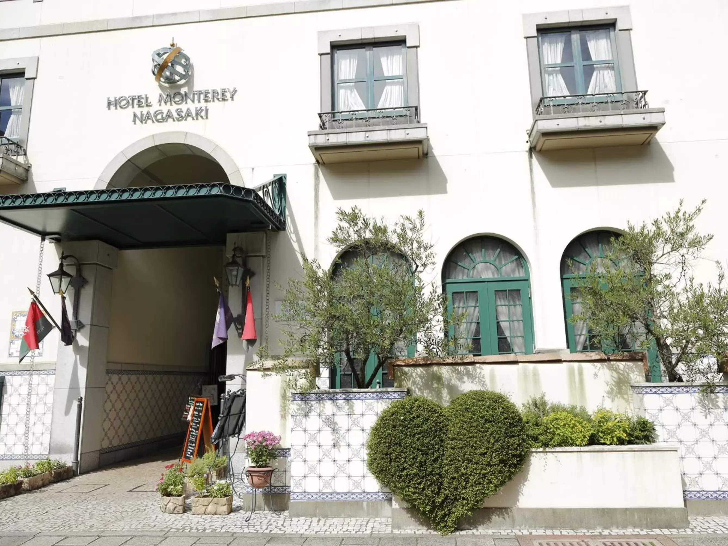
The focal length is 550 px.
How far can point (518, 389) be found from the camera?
7809mm

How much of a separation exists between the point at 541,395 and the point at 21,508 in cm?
781

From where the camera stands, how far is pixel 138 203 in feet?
29.0

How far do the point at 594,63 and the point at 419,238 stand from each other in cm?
520

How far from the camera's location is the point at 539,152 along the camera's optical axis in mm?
10208

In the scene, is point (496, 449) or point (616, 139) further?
point (616, 139)

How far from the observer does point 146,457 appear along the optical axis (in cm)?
1237

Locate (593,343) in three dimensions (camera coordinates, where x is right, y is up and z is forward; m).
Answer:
(4.00, -1.23, 9.45)

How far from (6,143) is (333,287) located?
8490 mm

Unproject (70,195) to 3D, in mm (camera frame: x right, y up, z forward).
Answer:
(-4729, 1257, 8906)

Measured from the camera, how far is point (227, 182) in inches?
479

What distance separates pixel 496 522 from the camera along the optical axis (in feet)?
21.9

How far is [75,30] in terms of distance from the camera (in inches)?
470

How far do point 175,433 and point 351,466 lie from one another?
27.5 ft

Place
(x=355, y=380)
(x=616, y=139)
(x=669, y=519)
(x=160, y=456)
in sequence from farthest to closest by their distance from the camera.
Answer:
(x=160, y=456)
(x=616, y=139)
(x=355, y=380)
(x=669, y=519)

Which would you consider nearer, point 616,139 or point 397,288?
point 397,288

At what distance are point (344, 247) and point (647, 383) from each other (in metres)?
5.17

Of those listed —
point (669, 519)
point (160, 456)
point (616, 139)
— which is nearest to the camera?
point (669, 519)

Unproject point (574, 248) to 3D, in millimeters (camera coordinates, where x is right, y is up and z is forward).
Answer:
(3892, 456, 10034)

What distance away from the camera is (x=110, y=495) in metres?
8.89

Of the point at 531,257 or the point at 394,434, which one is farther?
the point at 531,257

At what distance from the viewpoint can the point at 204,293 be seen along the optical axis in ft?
53.6

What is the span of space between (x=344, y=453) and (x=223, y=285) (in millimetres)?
6166
